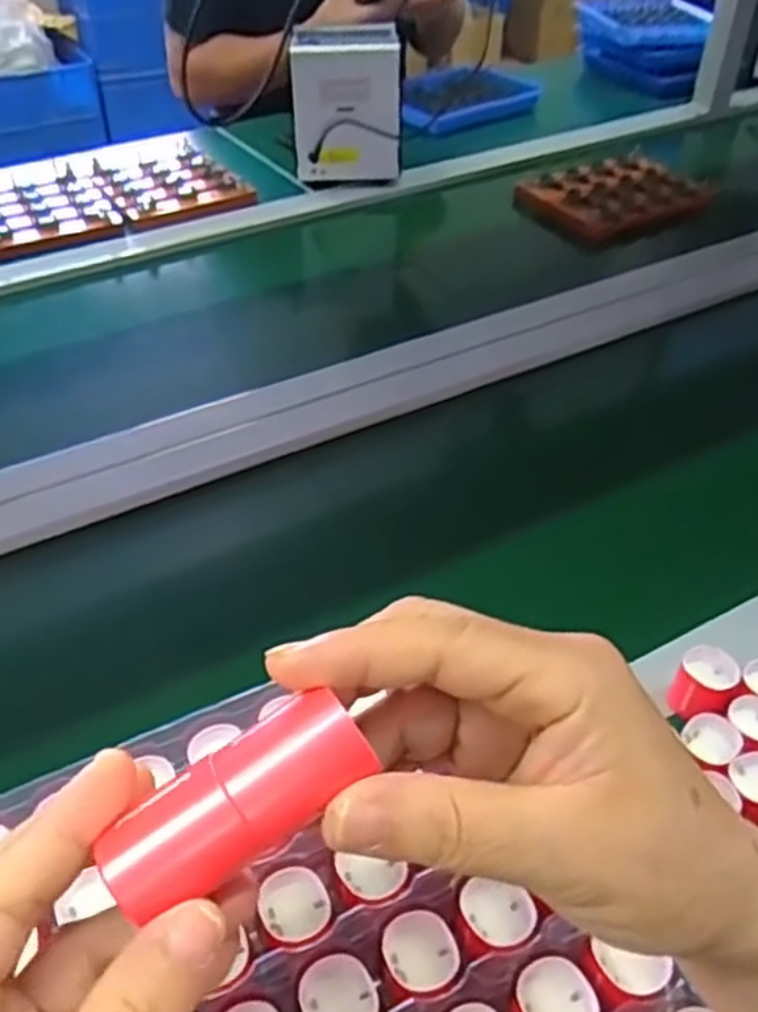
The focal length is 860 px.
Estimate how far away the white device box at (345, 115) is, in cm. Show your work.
Endpoints: (345, 26), (345, 184)
Real size ≈ 18.4 cm
Apparent size = 184 − 26 = 158 px
Depth = focal length × real size / apparent size = 860 × 18.4 / 158 = 100.2 cm
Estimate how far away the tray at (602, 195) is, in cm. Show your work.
Endpoints: (543, 225), (710, 184)
Real size ≈ 20.2 cm
Apparent size = √((710 − 543)² + (225 − 184)²) = 172 px
Depth = focal length × real size / apparent size = 860 × 20.2 / 172 = 101.0 cm
